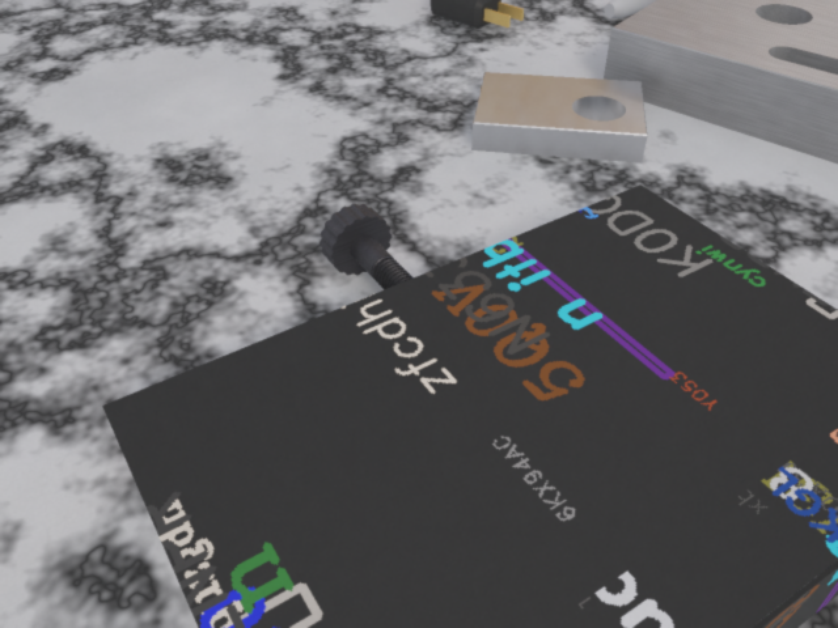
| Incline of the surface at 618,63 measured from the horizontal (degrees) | 90° |
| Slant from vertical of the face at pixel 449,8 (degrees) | 1° |
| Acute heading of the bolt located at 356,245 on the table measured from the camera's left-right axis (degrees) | 57° |
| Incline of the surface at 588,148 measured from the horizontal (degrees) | 90° |
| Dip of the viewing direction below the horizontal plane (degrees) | 42° |
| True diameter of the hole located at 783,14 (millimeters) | 26 mm |
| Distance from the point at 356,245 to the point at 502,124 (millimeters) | 104 mm |
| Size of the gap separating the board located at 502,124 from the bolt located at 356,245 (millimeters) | 80 mm |
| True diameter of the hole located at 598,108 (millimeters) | 23 mm |
